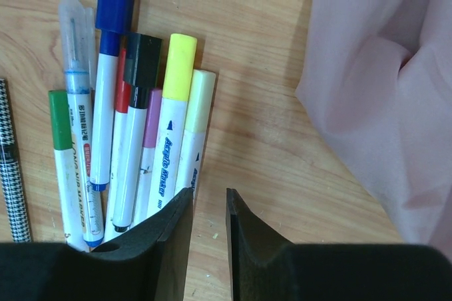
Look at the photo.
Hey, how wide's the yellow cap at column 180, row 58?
0.012 meters
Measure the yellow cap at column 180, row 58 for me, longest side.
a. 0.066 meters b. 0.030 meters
b
